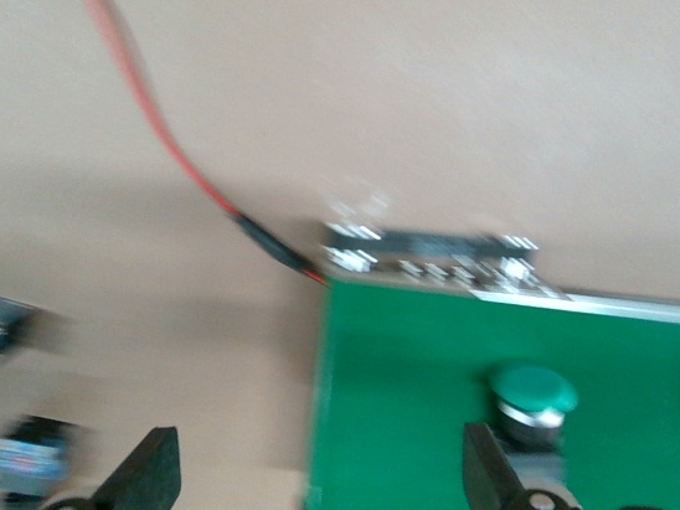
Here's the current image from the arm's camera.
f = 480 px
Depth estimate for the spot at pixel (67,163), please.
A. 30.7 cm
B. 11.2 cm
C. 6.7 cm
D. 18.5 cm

A. 30.7 cm

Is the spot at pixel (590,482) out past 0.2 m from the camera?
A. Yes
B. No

A. Yes

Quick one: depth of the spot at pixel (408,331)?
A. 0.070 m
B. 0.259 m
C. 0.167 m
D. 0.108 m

B. 0.259 m

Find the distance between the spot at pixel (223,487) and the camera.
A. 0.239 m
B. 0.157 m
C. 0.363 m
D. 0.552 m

C. 0.363 m

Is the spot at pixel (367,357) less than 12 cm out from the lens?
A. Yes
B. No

B. No

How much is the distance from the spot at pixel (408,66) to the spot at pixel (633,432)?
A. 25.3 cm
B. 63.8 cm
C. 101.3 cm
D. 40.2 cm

A. 25.3 cm

